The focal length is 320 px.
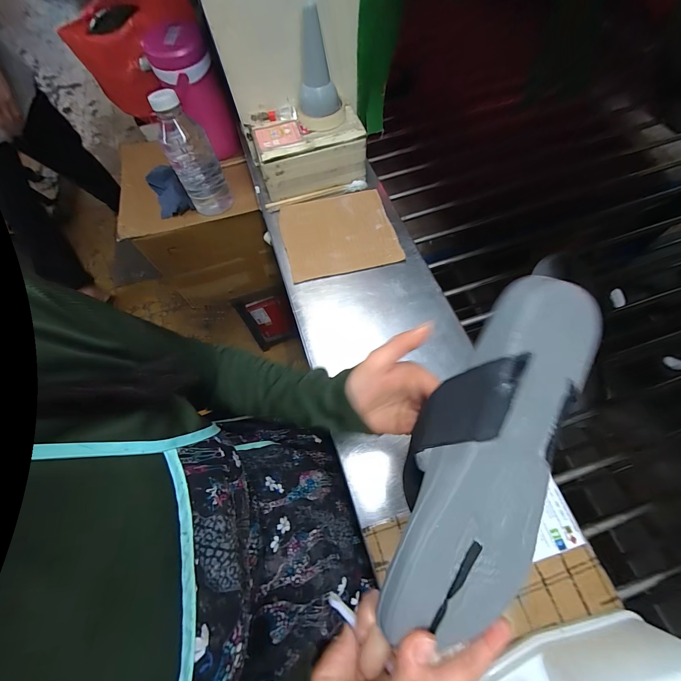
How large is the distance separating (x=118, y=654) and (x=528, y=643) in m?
0.36

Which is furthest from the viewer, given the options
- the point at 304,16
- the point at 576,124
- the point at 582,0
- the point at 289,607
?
the point at 576,124

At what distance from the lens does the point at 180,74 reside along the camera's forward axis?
24.28 inches

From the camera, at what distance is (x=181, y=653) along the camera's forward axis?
0.591 ft

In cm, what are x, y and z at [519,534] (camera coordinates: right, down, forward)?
(11.9, 12.9, 21.0)

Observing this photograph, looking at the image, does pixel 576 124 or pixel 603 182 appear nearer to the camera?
pixel 603 182

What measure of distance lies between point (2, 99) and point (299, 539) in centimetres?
123.0

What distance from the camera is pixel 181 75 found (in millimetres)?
619

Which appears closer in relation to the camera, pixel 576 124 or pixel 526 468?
pixel 526 468

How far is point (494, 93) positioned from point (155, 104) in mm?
750

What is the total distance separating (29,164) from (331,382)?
2.56 meters

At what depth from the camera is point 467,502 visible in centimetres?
19.6

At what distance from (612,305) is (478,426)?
59.8 cm

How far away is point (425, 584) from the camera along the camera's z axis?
19.5 cm

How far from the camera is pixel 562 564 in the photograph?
1.128ft

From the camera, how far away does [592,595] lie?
0.33m

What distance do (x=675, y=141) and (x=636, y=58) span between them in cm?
23.3

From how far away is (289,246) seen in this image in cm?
55.3

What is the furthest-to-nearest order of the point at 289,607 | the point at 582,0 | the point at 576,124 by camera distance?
1. the point at 576,124
2. the point at 582,0
3. the point at 289,607

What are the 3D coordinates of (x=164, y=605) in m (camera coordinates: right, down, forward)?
(-0.100, 0.151, 0.180)

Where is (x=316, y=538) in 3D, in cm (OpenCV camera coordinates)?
(-3.0, 24.3, 38.7)

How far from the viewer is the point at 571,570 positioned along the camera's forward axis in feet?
1.12

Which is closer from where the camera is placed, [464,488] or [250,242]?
[464,488]
